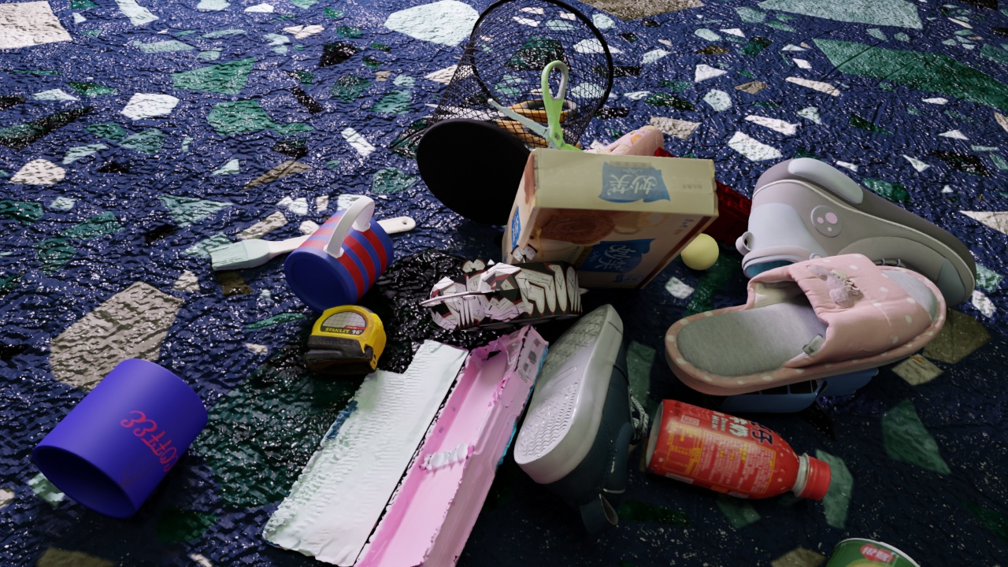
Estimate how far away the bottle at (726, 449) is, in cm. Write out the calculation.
Opposite edges: (650, 431), (830, 483)
Real size parallel to the image plane ≈ 15.1 cm
Size in the image = √((830 − 650)² + (483 − 431)²) = 187 px
Focal length ≈ 720 px
Depth = focal length × real size ÷ size in the image = 720 × 15.1 ÷ 187 = 58.1 cm
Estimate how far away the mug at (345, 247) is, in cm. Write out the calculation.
Opposite edges: (287, 284), (374, 205)
Real size parallel to the image plane ≈ 11.0 cm
Size in the image = √((374 − 287)² + (284 − 205)²) = 118 px
Depth = focal length × real size ÷ size in the image = 720 × 11.0 ÷ 118 = 67.1 cm
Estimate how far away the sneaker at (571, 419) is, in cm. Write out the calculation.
Opposite edges: (615, 309), (560, 496)
Real size parallel to the image plane ≈ 16.0 cm
Size in the image = √((615 − 560)² + (496 − 309)²) = 195 px
Depth = focal length × real size ÷ size in the image = 720 × 16.0 ÷ 195 = 59.1 cm
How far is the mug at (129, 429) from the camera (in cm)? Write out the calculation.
Opposite edges: (68, 496), (184, 381)
Real size parallel to the image plane ≈ 12.0 cm
Size in the image = √((184 − 68)² + (496 − 381)²) = 163 px
Depth = focal length × real size ÷ size in the image = 720 × 12.0 ÷ 163 = 53.0 cm
